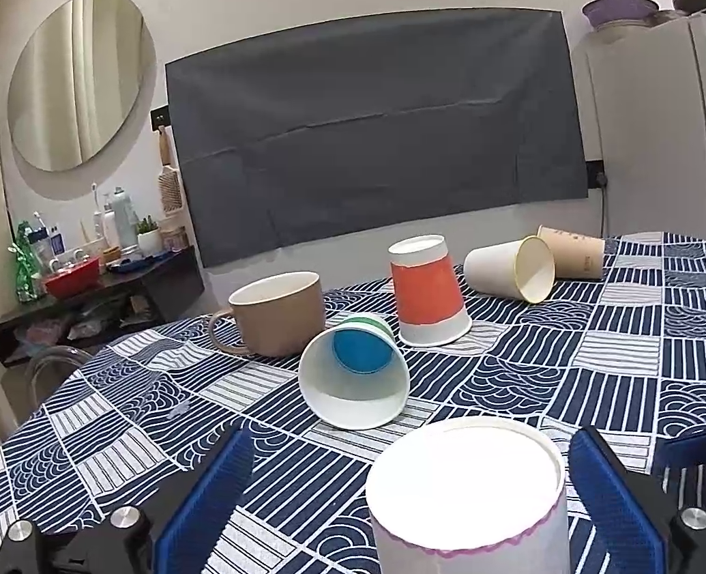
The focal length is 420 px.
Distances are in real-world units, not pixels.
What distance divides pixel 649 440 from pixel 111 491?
36.7 cm

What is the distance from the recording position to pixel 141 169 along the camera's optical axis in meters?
1.08

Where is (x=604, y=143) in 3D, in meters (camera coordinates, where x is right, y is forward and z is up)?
(0.760, 1.080, 0.463)

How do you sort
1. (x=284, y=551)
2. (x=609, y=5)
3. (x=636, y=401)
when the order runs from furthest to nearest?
(x=609, y=5) > (x=636, y=401) > (x=284, y=551)

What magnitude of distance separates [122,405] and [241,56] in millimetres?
990

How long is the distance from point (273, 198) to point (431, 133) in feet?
1.50

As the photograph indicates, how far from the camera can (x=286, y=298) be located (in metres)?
0.40

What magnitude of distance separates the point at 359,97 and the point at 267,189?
1.134 feet

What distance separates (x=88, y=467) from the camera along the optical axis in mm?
278

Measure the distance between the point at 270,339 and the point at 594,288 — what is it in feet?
1.23

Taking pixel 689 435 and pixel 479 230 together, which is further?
pixel 479 230

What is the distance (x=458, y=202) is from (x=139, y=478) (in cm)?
104.8

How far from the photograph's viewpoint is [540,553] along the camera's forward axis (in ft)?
0.26

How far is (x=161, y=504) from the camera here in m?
0.08

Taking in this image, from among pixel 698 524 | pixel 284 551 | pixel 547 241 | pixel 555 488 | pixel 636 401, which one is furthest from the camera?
pixel 547 241

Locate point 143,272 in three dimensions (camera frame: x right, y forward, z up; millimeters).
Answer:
(-490, 895, 40)

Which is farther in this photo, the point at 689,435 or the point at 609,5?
the point at 609,5

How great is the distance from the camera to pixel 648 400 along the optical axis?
0.745 feet

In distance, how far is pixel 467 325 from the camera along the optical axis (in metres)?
0.40

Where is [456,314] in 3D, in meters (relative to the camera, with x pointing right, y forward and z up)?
(0.097, 0.386, -0.025)

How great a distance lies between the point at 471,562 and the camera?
77 mm

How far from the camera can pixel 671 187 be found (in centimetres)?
82.0

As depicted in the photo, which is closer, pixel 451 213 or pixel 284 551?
pixel 284 551
